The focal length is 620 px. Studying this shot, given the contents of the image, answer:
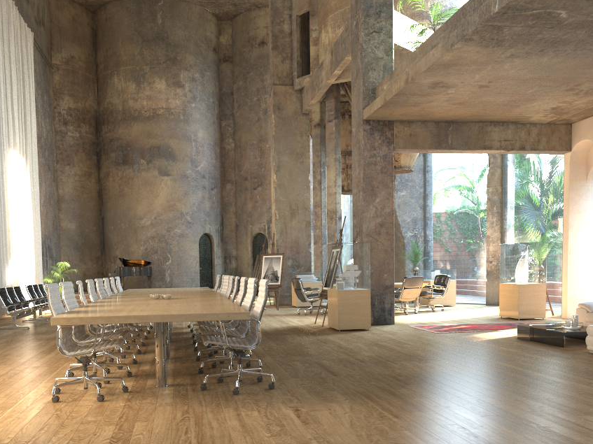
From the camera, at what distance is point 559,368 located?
6.47m

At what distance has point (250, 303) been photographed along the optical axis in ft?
21.2

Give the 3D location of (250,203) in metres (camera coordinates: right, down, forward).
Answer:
(-1.93, -0.76, 25.92)

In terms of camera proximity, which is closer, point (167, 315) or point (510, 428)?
point (510, 428)

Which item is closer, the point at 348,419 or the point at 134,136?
the point at 348,419

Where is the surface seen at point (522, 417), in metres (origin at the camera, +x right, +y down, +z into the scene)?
(1.66, 1.42, 4.39)

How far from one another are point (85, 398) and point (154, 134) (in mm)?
20186

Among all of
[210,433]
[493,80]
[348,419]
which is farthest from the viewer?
[493,80]

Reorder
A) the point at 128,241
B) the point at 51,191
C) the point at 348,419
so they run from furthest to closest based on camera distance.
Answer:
the point at 128,241 → the point at 51,191 → the point at 348,419

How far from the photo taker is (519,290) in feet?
40.3

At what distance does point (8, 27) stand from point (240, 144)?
35.6 ft

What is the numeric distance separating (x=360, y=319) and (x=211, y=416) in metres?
6.42

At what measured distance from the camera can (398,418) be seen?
173 inches

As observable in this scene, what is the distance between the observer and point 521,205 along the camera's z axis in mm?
34053

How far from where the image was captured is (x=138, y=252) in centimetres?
2414

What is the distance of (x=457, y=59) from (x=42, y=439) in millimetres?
7069

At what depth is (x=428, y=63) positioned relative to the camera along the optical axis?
29.3ft

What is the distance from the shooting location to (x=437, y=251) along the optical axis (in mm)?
35504

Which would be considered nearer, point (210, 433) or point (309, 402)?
point (210, 433)

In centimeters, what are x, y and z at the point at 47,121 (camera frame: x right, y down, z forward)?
(-896, -358, 2261)

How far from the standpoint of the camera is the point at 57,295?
5.47 m

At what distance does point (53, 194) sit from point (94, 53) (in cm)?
653

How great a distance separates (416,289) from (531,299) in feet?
8.84
